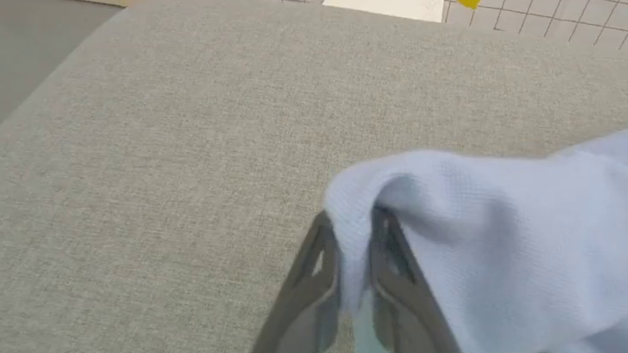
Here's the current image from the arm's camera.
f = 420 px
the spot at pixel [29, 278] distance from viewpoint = 204 mm
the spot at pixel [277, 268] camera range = 196 mm
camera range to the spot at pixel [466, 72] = 291 mm
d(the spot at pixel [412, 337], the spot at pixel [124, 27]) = 371 mm
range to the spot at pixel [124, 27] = 358 mm
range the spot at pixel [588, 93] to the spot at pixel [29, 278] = 348 mm
